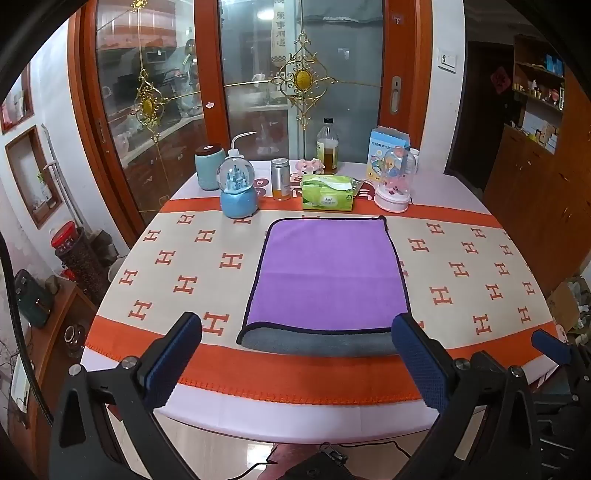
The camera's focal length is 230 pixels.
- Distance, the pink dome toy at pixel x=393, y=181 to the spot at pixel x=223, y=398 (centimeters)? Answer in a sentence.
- The distance from the pink dome toy at pixel x=393, y=181 to the spot at pixel x=223, y=398 is 62.1 centimeters.
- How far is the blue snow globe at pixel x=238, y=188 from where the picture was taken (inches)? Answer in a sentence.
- The blue snow globe at pixel x=238, y=188 appears at a camera distance of 21.5 inches.
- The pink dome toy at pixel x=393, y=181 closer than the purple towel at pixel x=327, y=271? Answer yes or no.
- no
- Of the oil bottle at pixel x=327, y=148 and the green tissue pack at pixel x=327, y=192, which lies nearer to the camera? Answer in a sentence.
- Of the oil bottle at pixel x=327, y=148 and the green tissue pack at pixel x=327, y=192, nearest the camera position is the green tissue pack.
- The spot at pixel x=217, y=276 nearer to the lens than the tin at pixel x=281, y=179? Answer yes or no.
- yes
